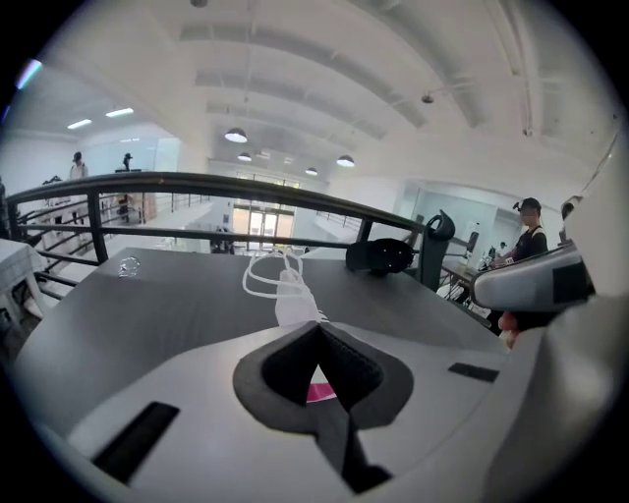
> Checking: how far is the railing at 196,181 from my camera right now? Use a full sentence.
The picture puts the railing at 196,181 at a depth of 43 centimetres.
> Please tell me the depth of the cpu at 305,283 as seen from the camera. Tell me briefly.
This photo doesn't show any cpu.
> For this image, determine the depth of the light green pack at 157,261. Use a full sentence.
I can't answer that: there isn't a light green pack in the photo.
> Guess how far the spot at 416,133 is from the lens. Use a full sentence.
The range from the camera to the spot at 416,133 is 316 centimetres.
